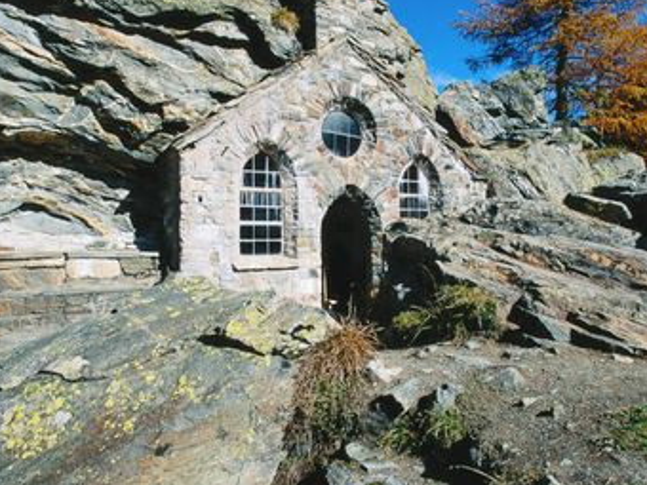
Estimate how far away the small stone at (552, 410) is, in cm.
410.9
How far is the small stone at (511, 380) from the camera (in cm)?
480.9
